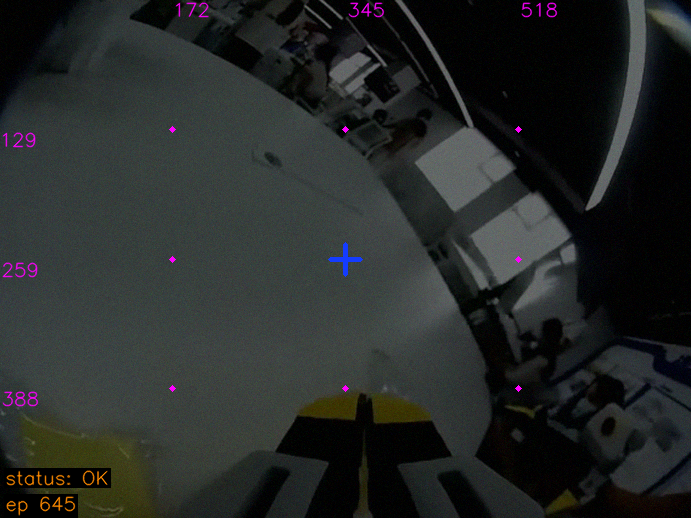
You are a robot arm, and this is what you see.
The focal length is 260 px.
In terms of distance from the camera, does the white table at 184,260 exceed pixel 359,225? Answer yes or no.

no

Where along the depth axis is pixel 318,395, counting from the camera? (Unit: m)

0.21 m

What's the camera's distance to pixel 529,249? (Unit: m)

3.65 m

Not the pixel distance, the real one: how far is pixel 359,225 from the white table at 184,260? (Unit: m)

0.40 m

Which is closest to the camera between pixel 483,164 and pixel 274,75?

pixel 274,75

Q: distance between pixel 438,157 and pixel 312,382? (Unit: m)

5.56 m

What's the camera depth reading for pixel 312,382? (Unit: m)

0.21 m

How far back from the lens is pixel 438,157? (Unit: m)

4.89 m

